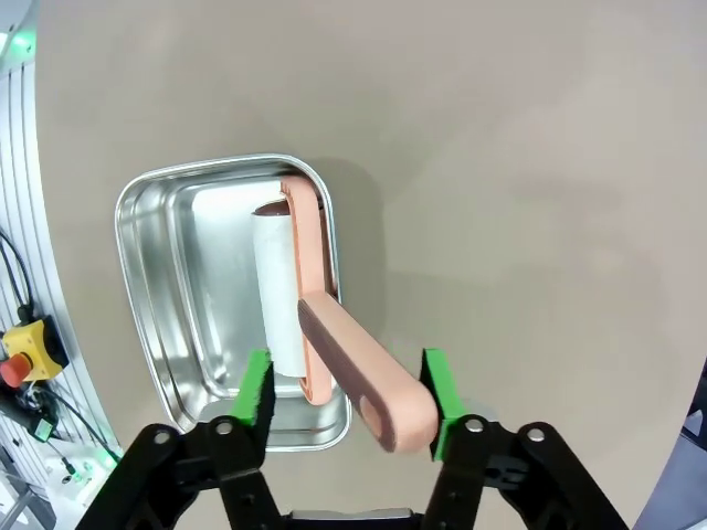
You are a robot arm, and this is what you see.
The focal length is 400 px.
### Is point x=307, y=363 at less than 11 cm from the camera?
No.

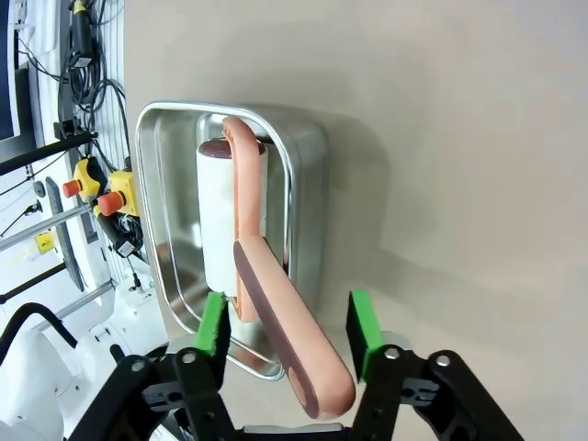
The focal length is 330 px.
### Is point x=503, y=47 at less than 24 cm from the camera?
Yes.

